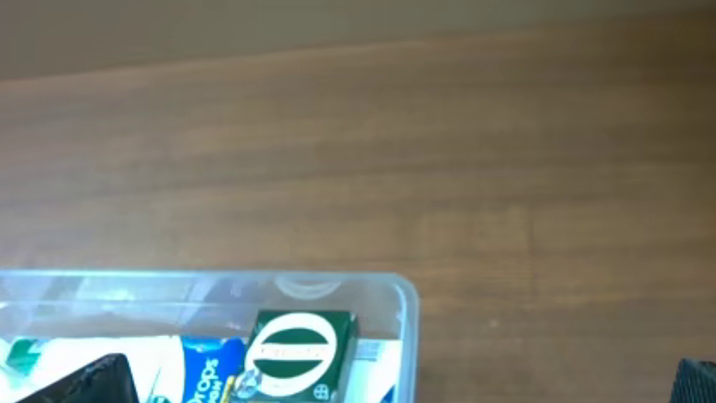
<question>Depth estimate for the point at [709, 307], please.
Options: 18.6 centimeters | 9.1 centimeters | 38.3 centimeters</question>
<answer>38.3 centimeters</answer>
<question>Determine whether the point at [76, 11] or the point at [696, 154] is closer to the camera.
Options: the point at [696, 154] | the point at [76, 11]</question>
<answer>the point at [696, 154]</answer>
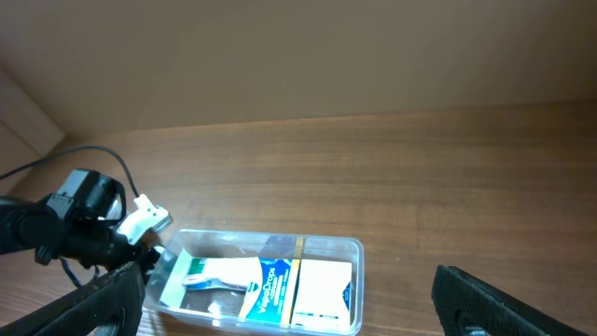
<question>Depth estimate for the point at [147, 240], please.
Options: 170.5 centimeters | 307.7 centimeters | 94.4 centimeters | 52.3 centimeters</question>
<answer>52.3 centimeters</answer>
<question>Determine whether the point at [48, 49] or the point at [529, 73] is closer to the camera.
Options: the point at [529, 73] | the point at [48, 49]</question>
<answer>the point at [529, 73]</answer>
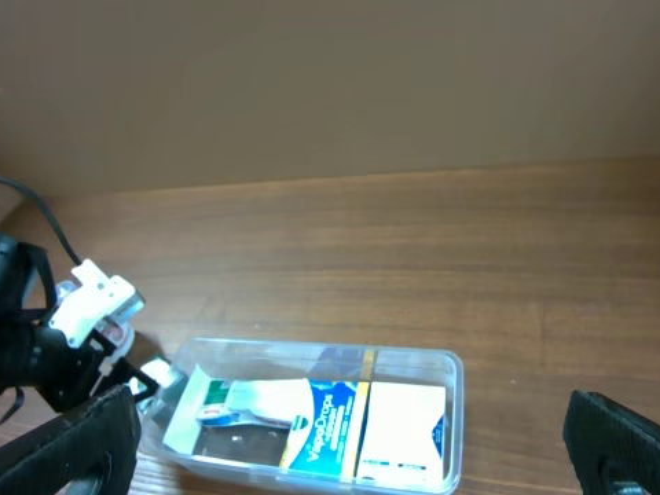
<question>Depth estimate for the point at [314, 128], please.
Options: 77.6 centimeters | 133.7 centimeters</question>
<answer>77.6 centimeters</answer>
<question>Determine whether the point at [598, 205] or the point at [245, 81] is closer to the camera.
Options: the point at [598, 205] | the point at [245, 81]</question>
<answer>the point at [598, 205]</answer>
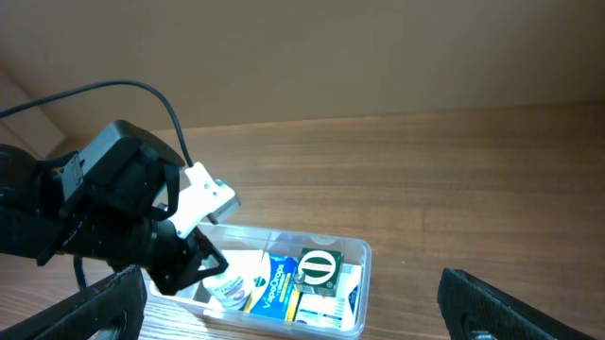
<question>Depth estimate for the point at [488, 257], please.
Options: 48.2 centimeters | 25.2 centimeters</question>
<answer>48.2 centimeters</answer>
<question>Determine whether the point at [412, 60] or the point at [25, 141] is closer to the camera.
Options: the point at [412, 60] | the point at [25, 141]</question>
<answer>the point at [412, 60]</answer>
